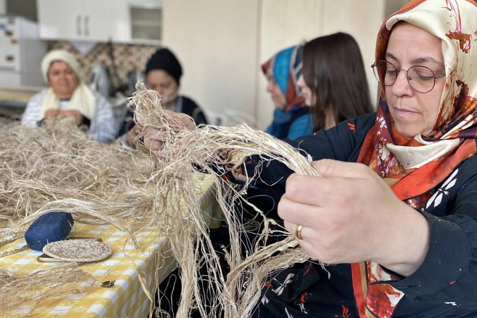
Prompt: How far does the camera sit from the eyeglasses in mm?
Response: The distance from the camera to the eyeglasses is 1058 mm.

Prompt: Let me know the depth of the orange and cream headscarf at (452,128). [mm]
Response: From the viewpoint of this photo, the orange and cream headscarf at (452,128) is 1042 mm away.

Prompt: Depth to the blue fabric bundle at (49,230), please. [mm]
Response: Measured from the camera, the blue fabric bundle at (49,230) is 1005 mm away.

